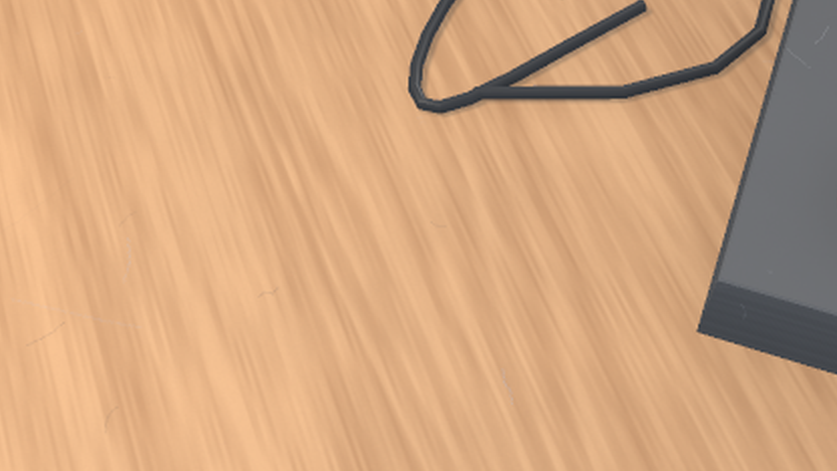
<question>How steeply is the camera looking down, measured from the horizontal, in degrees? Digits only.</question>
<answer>58</answer>
